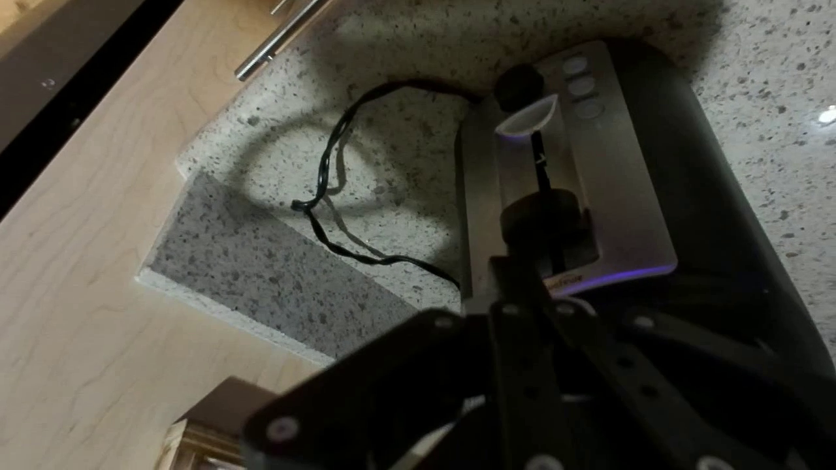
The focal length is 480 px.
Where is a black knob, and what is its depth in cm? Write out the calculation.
Location: (518, 90)
Opposite edges: (496, 99), (540, 75)
Span in the image = √((540 − 496)² + (99 − 75)²) = 50 px
Physical span ≈ 2.8 cm
Depth = focal length × physical span / span in the image = 480 × 2.8 / 50 = 26.9 cm
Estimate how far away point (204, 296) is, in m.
0.350
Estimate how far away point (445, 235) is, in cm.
44.6
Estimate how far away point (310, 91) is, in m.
0.332
